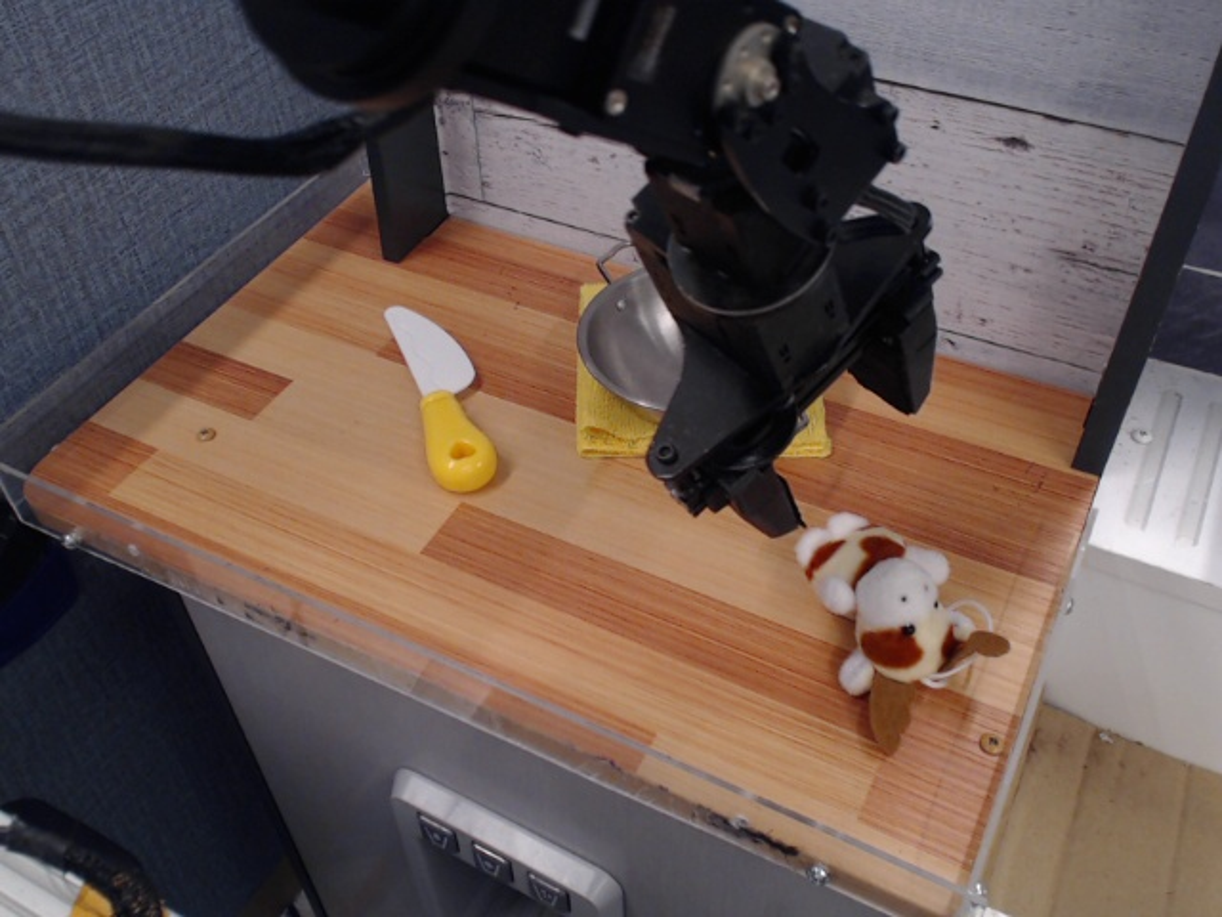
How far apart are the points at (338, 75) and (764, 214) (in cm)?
11.0
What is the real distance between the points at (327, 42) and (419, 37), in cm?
1.3
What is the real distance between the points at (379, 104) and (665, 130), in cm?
5.6
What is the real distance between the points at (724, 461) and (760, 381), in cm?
2.4
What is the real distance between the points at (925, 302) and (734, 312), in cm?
8.0
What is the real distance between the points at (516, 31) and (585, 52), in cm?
1.6
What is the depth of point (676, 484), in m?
0.315
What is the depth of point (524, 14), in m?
0.169
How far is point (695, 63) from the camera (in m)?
0.193
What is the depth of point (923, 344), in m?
0.332
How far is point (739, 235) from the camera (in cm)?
24.4
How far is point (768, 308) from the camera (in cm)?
26.2
